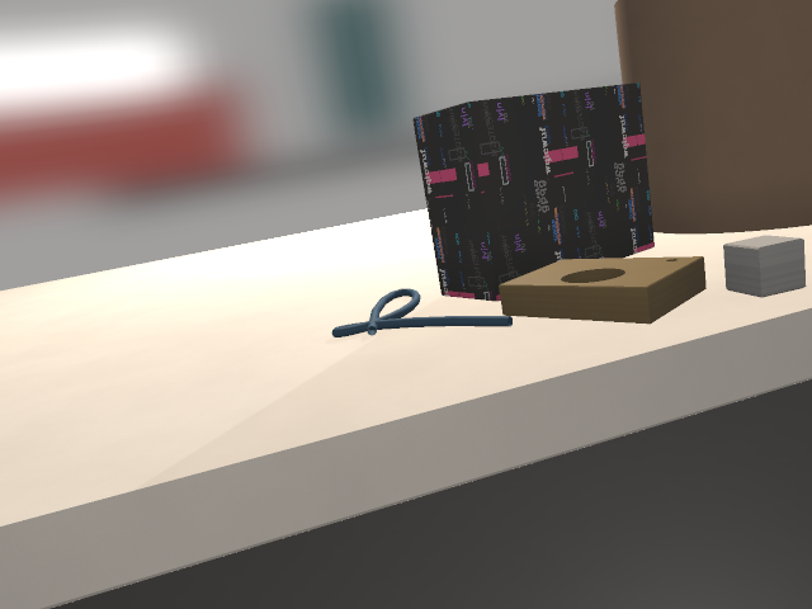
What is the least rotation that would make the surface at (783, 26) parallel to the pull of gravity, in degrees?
1 degree
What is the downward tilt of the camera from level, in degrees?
12 degrees
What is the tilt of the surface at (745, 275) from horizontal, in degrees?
90 degrees
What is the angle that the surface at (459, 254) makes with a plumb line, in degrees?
0 degrees
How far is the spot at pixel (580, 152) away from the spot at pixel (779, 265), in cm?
14.5 cm
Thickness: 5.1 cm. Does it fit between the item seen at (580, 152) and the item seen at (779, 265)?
yep
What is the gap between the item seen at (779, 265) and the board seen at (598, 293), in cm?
1.0 cm
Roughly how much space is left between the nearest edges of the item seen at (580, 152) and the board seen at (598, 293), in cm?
1.6 cm
